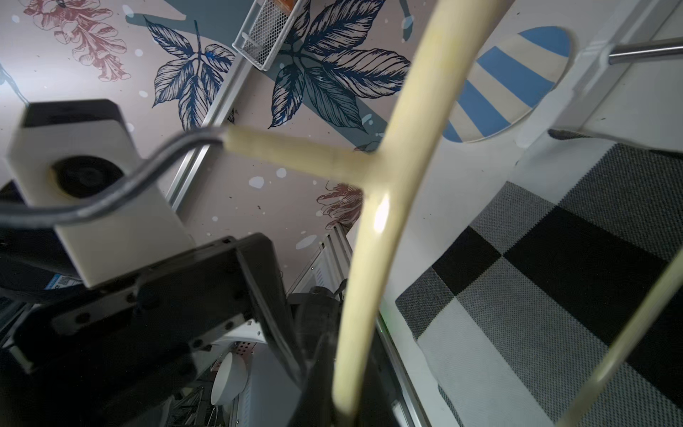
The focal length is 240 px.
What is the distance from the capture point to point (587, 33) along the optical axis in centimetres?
32.5

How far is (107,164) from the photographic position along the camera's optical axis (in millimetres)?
100

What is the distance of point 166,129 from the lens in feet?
1.577

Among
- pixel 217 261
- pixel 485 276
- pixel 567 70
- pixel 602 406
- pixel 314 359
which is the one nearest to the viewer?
pixel 314 359

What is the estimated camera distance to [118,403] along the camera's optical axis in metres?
0.121

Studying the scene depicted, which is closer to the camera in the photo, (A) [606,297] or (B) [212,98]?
(A) [606,297]

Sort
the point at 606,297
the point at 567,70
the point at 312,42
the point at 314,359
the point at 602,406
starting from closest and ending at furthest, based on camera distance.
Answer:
the point at 314,359
the point at 602,406
the point at 606,297
the point at 567,70
the point at 312,42

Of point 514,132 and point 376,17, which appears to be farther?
point 376,17

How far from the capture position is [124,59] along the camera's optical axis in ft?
1.378

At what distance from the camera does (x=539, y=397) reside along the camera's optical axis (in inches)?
8.36

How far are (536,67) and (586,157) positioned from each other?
18.3cm

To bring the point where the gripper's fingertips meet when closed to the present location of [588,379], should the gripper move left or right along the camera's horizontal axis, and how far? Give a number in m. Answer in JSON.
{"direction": "right", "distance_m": 0.199}

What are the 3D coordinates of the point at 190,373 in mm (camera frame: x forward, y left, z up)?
(141, 90, -89)

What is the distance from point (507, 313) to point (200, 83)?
23.50 inches

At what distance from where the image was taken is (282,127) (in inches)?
20.86

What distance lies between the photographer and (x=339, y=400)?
0.202 feet

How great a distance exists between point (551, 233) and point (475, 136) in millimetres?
200

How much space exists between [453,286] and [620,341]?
5.79 inches

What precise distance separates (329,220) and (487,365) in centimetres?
46.8

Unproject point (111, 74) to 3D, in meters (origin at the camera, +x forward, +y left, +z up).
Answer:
(0.425, 0.411, 0.226)

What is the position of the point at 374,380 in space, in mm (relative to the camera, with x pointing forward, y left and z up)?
(70, -9, -46)

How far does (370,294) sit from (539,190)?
1.054 ft

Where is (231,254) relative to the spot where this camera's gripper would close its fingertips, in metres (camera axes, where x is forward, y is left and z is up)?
(0.049, 0.067, 0.026)

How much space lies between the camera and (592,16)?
33.0 cm

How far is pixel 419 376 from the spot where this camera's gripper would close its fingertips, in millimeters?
279

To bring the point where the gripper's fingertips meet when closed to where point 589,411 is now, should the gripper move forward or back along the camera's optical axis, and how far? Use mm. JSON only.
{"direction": "forward", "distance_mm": 93}

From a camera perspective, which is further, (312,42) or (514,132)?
(312,42)
